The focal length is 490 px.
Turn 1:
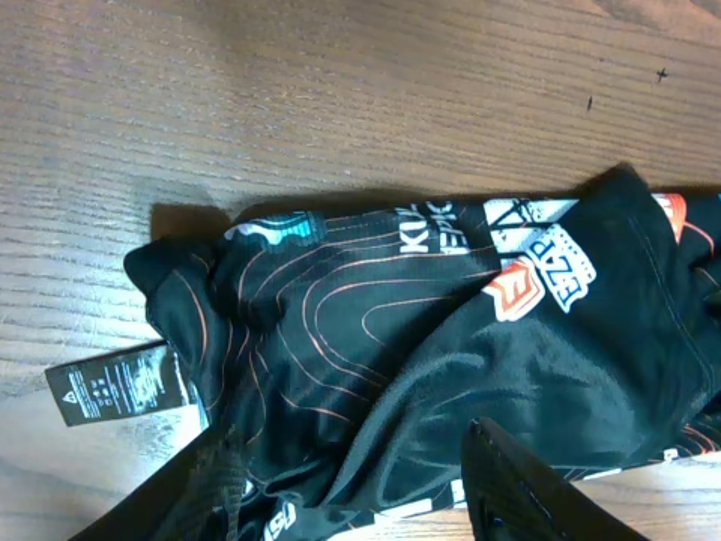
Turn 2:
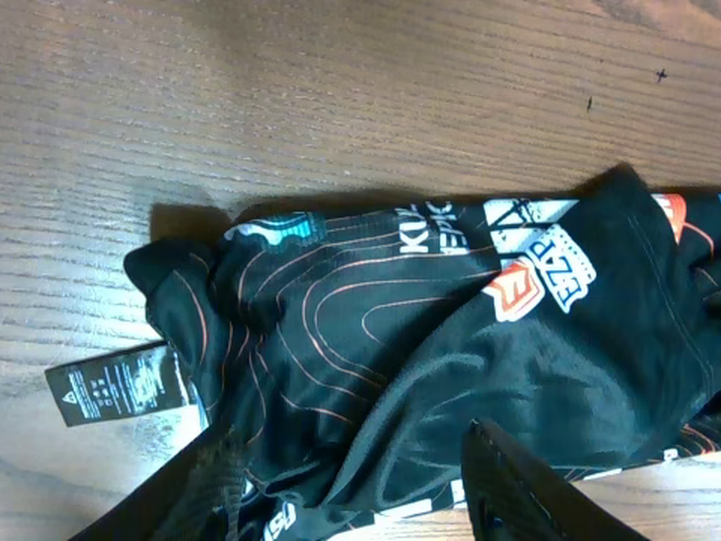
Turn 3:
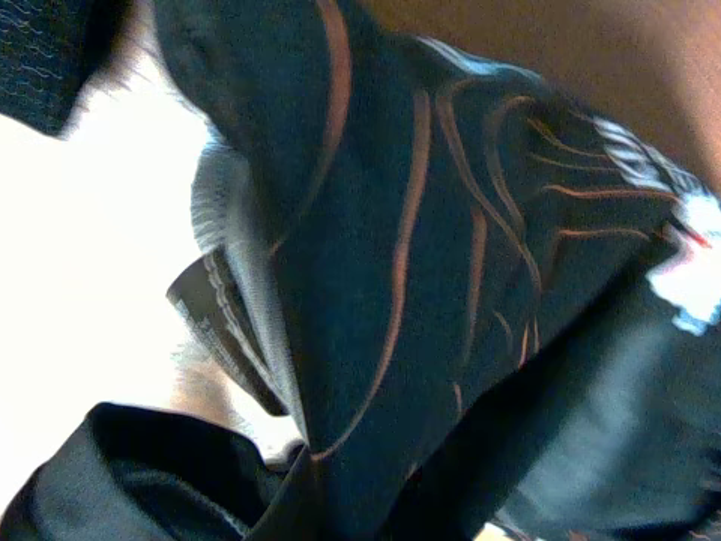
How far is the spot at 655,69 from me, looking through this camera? 16.3 cm.
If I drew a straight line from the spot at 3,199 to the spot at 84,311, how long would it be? 4.8 cm.
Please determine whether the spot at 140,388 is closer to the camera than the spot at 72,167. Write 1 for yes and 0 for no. 0
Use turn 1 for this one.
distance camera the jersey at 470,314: 21.0 cm.
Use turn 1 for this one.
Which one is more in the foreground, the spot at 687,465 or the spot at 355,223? The spot at 355,223.
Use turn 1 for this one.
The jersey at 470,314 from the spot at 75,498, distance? 20.4 cm.
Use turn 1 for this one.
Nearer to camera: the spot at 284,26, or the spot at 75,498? The spot at 284,26.
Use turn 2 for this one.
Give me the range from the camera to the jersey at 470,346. 21.4 cm.
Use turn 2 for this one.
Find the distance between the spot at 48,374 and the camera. 20.6 cm.
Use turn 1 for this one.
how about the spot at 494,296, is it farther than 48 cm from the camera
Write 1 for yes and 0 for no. 0
